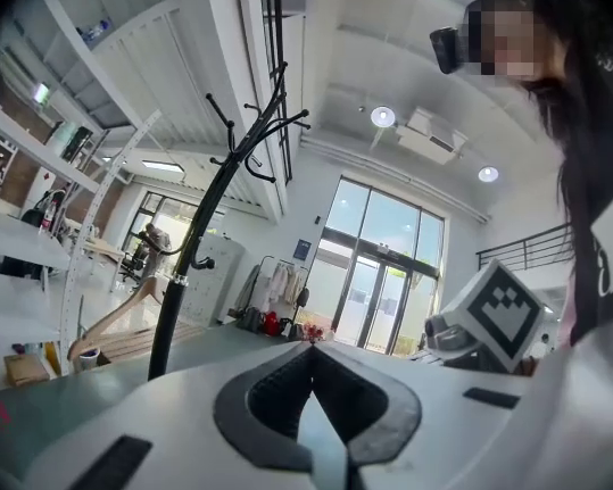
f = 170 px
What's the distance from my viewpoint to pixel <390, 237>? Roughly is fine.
around 4.3m
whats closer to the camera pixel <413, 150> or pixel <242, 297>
pixel <242, 297>
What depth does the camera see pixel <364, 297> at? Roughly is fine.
around 3.9m
